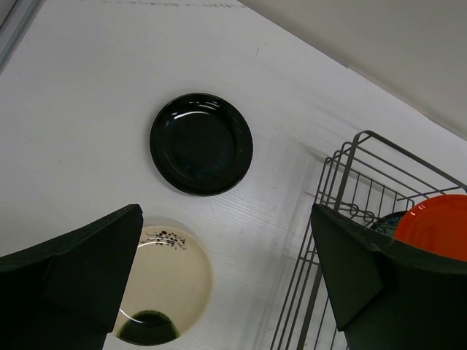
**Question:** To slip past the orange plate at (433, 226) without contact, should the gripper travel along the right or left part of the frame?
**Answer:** Left

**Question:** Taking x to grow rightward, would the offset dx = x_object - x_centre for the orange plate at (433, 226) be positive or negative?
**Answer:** Positive

